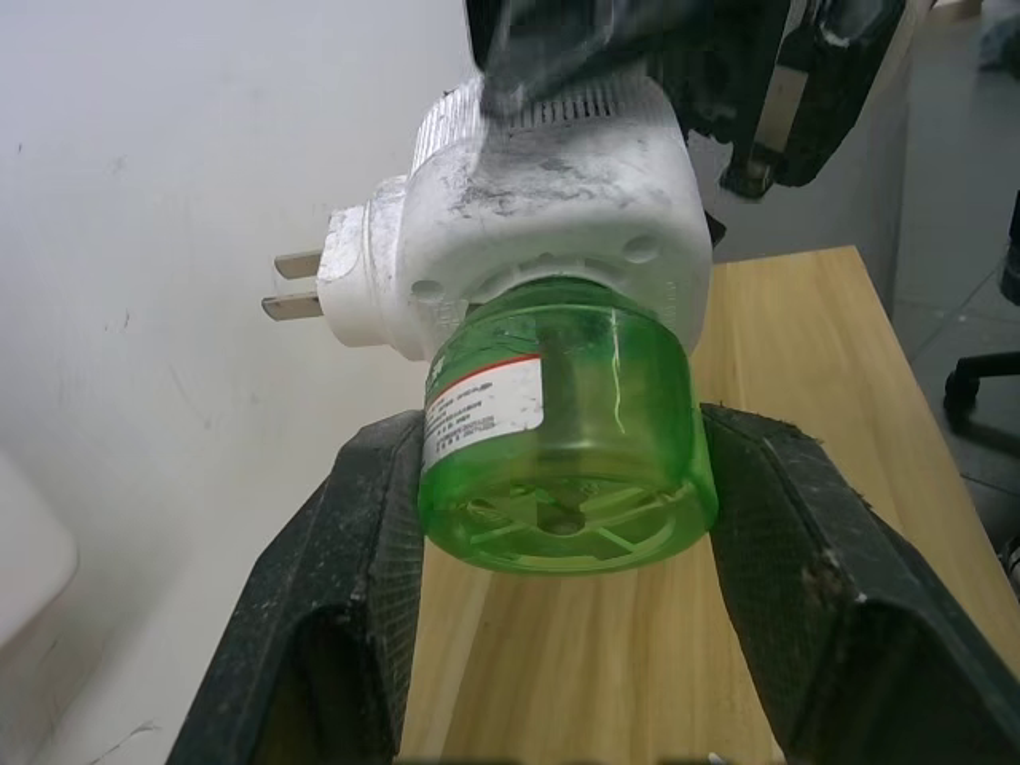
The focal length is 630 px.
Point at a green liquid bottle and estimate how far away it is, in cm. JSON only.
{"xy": [566, 423], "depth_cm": 7.3}
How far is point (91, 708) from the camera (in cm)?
20.5
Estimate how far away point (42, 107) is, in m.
0.214
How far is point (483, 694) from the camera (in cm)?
29.9
